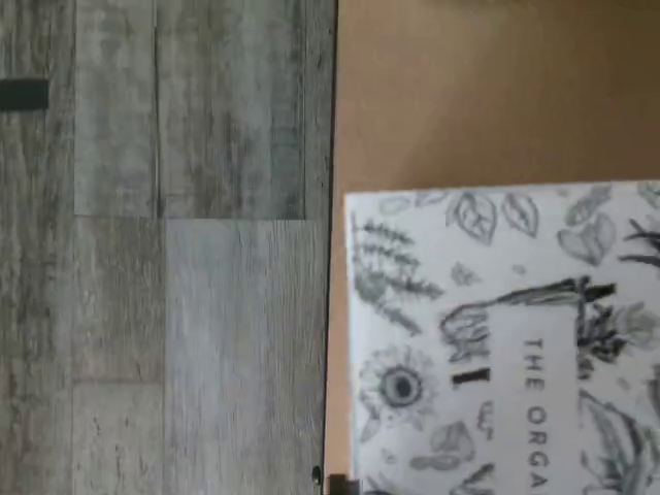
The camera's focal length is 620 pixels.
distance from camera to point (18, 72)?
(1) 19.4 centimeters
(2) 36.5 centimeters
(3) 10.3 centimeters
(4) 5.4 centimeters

(2)

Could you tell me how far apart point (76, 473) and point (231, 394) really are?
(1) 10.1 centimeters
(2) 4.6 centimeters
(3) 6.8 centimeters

(1)

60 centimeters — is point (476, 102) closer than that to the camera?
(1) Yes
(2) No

(1)

